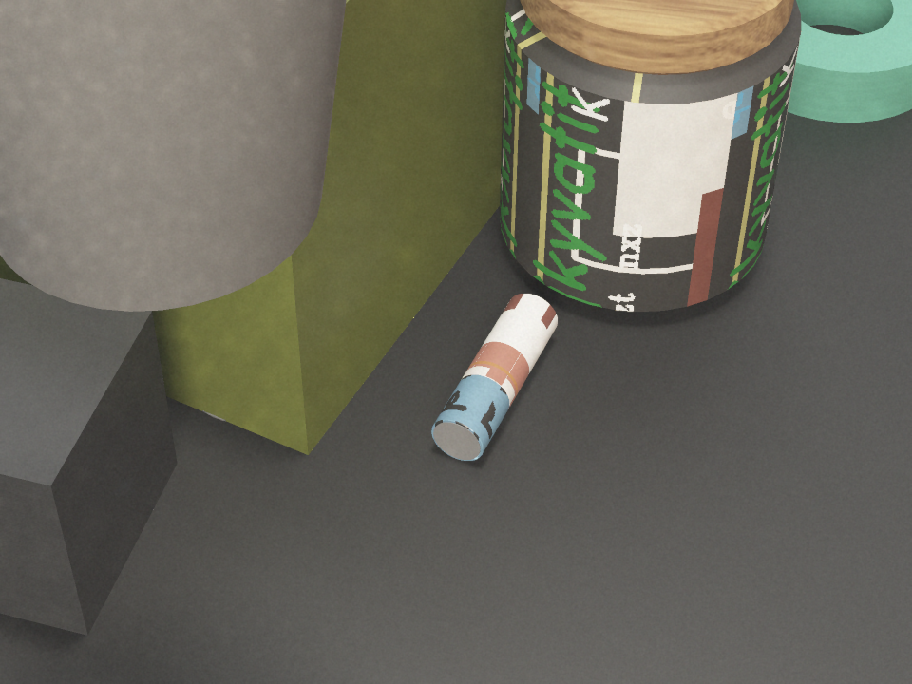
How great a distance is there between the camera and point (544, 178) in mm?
465

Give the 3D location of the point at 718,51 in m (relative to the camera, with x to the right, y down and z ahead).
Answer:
(0.063, -0.069, 0.428)

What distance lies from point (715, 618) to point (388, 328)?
0.386ft

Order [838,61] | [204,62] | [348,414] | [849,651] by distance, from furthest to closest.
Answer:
[838,61] → [348,414] → [849,651] → [204,62]

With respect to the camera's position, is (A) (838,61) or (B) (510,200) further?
(A) (838,61)

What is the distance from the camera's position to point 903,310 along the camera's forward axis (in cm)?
49.3

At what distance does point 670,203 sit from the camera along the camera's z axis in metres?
0.46

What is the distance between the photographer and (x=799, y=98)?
1.795ft

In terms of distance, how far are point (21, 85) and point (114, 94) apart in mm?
12

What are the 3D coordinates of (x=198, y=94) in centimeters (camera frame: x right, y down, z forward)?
(-3.4, -3.3, 23.7)

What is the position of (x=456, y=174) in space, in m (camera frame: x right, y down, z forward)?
(0.000, -0.045, 0.482)

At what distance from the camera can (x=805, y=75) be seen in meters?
0.54

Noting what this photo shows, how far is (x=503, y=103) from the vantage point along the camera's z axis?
48.0 centimetres

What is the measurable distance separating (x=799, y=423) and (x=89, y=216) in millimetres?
256

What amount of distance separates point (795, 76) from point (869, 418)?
0.13 meters

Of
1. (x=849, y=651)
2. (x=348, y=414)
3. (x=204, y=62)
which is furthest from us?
(x=348, y=414)

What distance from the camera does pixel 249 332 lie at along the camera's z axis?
433 mm

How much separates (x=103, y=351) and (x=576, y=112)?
12.9 cm

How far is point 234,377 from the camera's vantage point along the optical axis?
0.45 metres

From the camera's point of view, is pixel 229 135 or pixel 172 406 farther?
pixel 172 406

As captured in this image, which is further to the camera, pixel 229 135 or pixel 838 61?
pixel 838 61

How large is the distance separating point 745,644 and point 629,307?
10.6 cm

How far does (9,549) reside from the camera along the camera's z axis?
1.314ft
